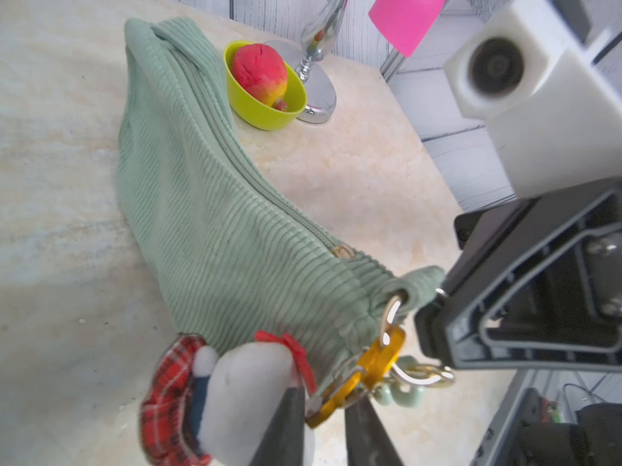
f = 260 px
Prompt: Point (573,18) from point (115,440), distance? (in centimeters) A rough figure will do. Answer in a sentence.
Response: The actual distance between point (573,18) and point (115,440) is close to 30cm.

Prompt: Depth estimate for point (369,223), please. (in centimeters) A rough figure will do. Answer in a sentence.
Response: The depth of point (369,223) is 40cm.

Prompt: What's the straight distance from point (93,363) over to point (325,30)? (in centimeters) A rough figure will do. Tell me briefly.
Response: Straight-line distance, point (93,363) to point (325,30): 44cm.

